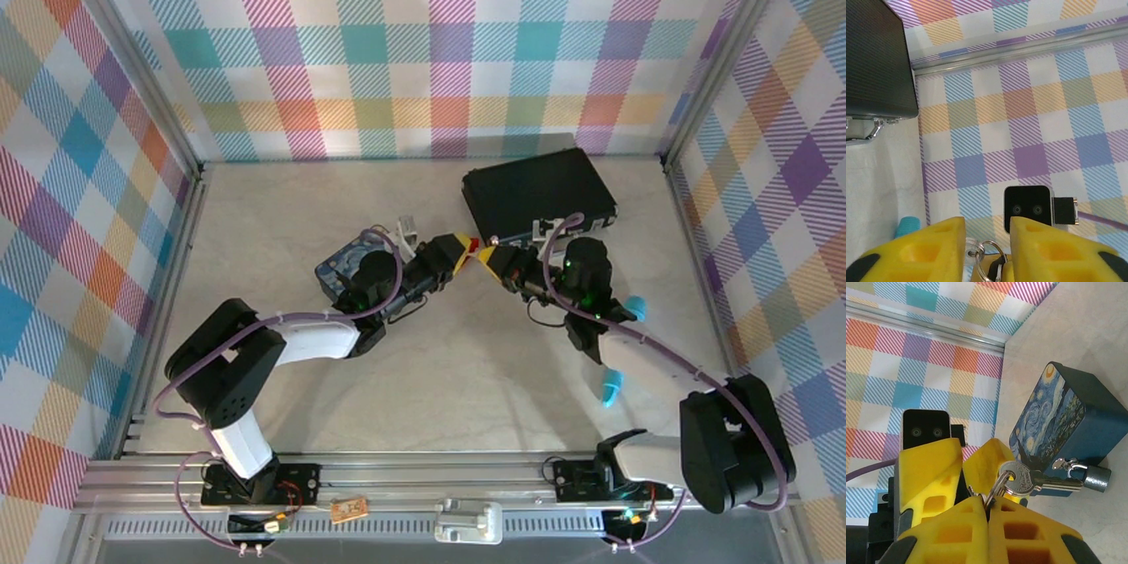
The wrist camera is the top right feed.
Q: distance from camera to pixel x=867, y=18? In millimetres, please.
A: 323 millimetres
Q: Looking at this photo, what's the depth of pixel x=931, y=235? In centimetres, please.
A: 7.1 centimetres
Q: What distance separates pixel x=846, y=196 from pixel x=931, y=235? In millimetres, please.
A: 305 millimetres
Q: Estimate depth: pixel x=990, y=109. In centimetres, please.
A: 70.1 centimetres
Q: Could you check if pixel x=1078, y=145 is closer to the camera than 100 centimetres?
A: yes
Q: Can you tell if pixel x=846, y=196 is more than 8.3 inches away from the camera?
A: yes
